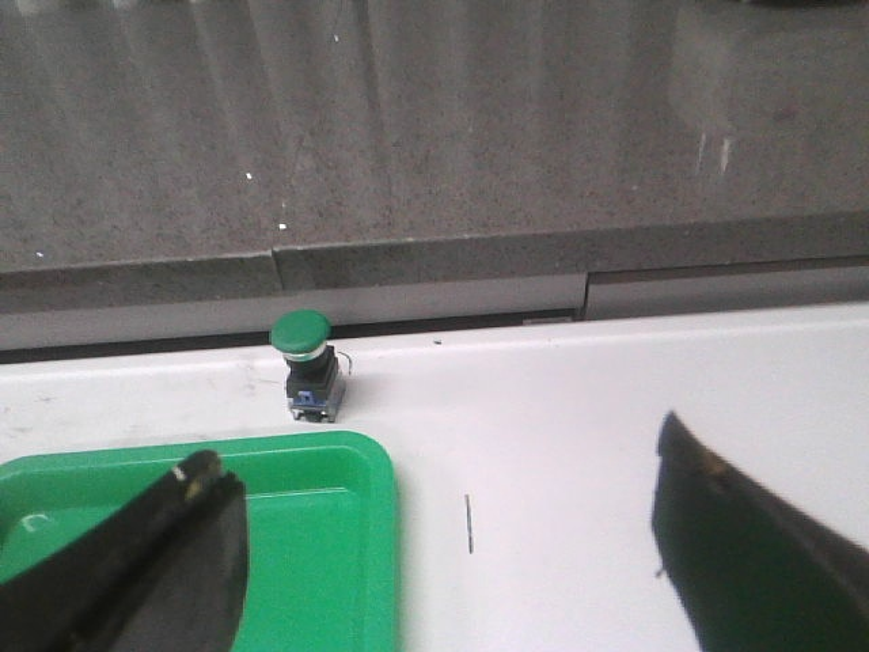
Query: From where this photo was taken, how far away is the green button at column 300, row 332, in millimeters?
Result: 423 mm.
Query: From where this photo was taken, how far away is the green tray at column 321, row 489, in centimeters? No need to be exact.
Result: 42 cm.
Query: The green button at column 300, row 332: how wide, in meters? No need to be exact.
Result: 0.04 m.
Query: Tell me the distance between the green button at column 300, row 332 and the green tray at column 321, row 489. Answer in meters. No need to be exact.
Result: 0.10 m.
